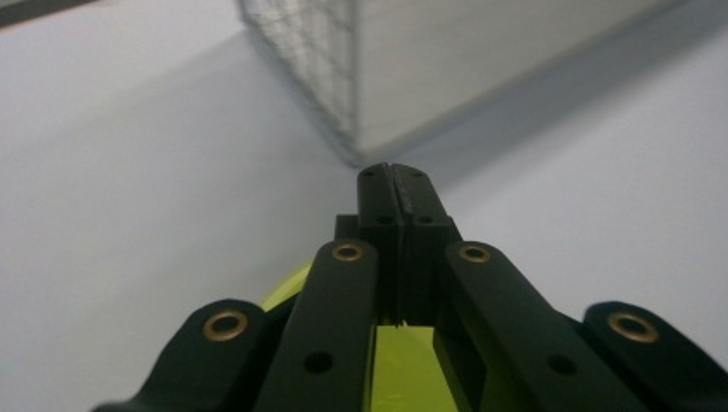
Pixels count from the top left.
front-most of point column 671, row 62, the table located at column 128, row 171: the table located at column 128, row 171
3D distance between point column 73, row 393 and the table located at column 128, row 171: 0.119 metres
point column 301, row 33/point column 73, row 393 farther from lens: point column 301, row 33
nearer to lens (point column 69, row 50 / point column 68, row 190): point column 68, row 190
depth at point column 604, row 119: 0.248 metres
